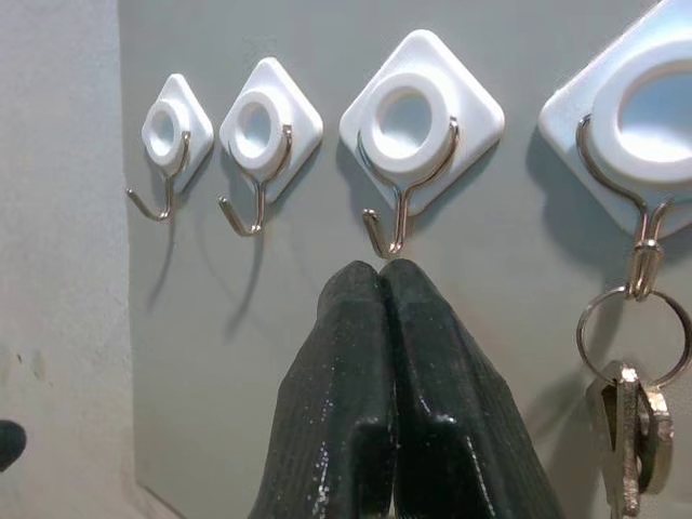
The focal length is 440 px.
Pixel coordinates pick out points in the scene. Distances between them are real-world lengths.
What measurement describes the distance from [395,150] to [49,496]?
0.38 meters

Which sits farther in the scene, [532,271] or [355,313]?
[532,271]

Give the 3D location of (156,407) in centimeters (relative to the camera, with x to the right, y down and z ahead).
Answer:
(-9.8, 7.8, 22.4)

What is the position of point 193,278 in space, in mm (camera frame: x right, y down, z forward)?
(-69, 10, 194)

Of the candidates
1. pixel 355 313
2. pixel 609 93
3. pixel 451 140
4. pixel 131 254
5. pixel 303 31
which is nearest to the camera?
pixel 355 313

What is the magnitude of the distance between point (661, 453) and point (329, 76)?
129 mm

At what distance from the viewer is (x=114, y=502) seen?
265 mm

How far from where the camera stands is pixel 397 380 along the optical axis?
6.3 cm

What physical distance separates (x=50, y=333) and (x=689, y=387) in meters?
0.35

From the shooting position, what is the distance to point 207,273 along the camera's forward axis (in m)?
0.19

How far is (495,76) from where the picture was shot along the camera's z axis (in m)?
0.11

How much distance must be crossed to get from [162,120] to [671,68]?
18.0cm

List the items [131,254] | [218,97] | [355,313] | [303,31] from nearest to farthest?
[355,313] < [303,31] < [218,97] < [131,254]

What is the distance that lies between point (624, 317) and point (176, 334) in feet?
0.60

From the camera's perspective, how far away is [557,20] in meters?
0.10

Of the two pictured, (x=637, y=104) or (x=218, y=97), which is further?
(x=218, y=97)

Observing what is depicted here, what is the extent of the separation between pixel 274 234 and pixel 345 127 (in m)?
0.05

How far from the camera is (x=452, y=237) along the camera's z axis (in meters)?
0.12

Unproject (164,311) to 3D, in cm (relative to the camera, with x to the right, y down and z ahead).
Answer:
(-8.8, 2.7, 21.1)

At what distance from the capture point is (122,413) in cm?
24.8

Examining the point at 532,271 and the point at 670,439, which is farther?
the point at 532,271

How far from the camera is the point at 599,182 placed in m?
0.10

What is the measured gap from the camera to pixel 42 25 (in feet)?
0.84
